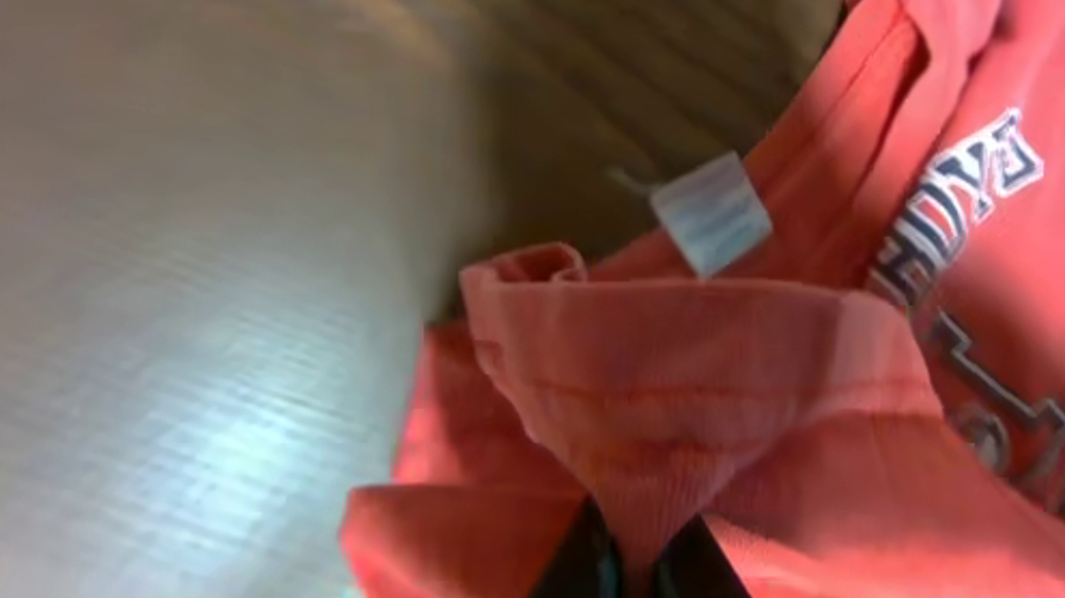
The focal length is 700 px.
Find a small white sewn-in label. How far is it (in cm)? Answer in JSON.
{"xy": [708, 207], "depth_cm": 24.1}
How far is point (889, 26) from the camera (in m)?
0.234
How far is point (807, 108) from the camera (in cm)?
24.4
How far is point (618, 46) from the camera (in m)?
0.225
